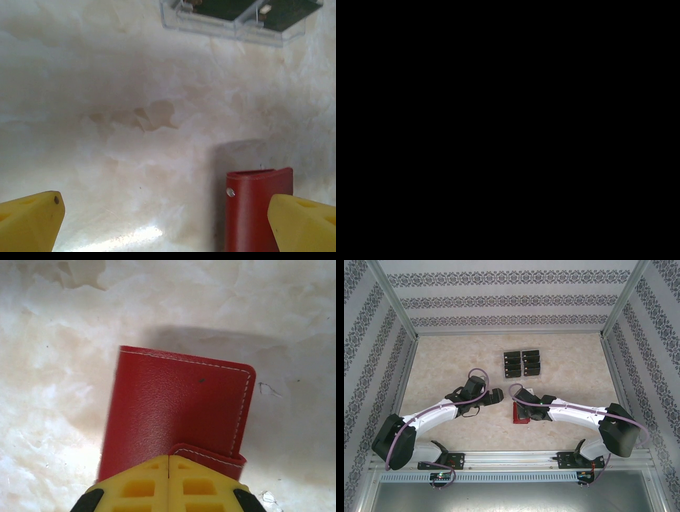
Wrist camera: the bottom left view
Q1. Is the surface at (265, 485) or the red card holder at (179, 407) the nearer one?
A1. red card holder at (179, 407)

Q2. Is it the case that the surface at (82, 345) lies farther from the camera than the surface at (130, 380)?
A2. Yep.

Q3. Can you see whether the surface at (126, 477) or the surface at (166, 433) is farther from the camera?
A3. surface at (166, 433)

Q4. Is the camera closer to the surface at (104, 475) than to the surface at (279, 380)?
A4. Yep.

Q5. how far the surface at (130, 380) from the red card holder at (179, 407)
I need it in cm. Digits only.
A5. 2.8

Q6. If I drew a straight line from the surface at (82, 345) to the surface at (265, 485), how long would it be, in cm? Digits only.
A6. 16.5

